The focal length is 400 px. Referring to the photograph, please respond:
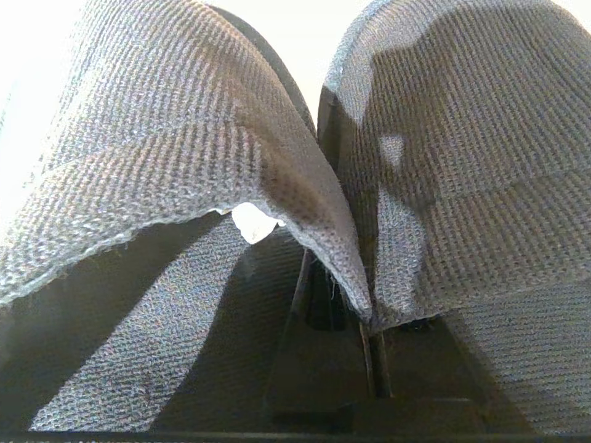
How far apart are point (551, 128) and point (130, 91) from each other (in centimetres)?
10.4

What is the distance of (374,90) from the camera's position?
0.399 feet

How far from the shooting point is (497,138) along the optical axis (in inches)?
3.96

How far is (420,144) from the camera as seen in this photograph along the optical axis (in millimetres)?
106

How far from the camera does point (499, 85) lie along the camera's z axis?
0.354 ft

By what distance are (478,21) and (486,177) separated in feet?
0.188

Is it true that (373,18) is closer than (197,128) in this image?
No

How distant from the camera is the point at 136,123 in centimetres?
8.6

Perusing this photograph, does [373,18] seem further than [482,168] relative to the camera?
Yes

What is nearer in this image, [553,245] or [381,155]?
[553,245]

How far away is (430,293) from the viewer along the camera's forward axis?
86 millimetres

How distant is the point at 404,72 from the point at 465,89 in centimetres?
1.9

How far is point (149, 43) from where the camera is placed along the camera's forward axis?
0.335ft

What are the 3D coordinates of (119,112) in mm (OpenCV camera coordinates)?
(-39, -24, 89)

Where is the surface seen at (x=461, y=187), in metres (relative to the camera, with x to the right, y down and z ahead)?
(0.041, -0.008, 0.096)

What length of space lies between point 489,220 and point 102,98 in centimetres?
9.4

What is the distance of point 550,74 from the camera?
104 millimetres

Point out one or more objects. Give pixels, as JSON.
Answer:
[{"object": "slippers", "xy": [156, 136]}]
